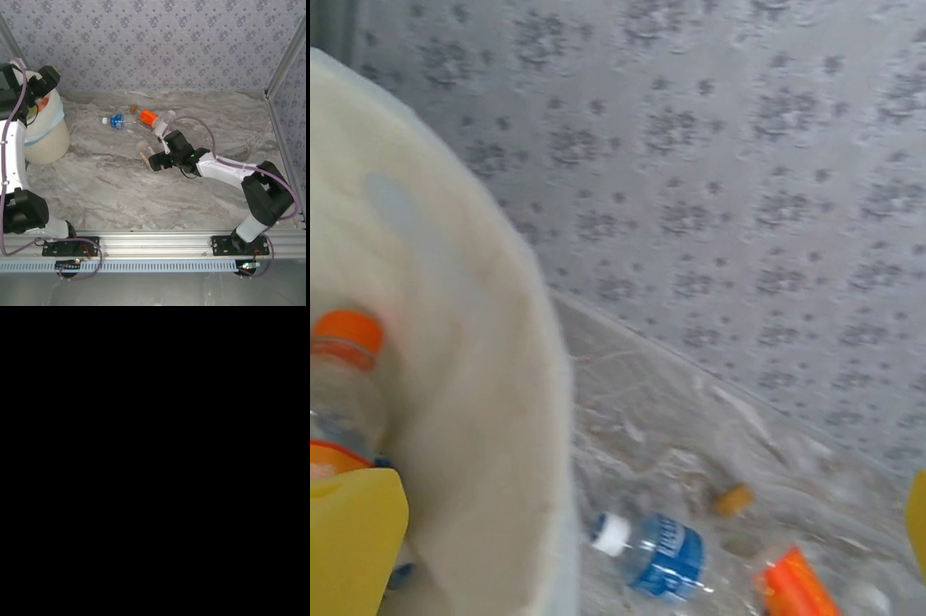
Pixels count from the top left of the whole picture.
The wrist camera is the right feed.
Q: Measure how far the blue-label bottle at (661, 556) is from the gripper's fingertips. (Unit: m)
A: 0.354
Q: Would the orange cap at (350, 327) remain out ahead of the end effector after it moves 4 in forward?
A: yes
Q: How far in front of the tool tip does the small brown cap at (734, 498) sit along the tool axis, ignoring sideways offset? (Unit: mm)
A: 299
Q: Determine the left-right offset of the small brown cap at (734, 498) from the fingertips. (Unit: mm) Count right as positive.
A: 81
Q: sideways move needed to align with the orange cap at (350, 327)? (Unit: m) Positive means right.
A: -0.149
